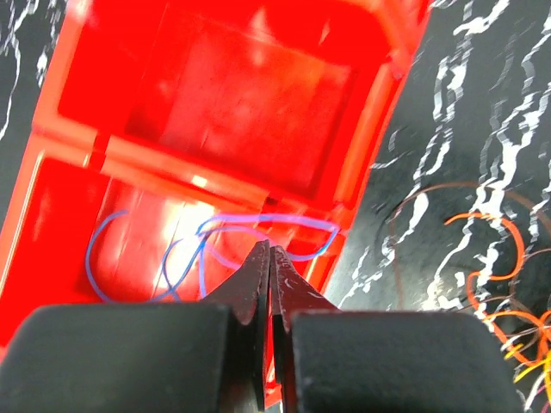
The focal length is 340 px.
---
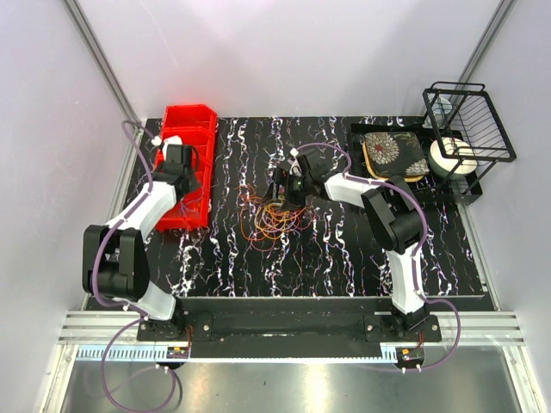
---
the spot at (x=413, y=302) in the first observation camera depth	25.7 centimeters.
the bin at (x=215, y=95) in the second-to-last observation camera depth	23.8 centimeters.
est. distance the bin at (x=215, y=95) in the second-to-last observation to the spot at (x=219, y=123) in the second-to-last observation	2.0 centimeters.
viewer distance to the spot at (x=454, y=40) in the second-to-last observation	24.3 centimeters.
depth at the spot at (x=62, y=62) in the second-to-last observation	15.9 centimeters.
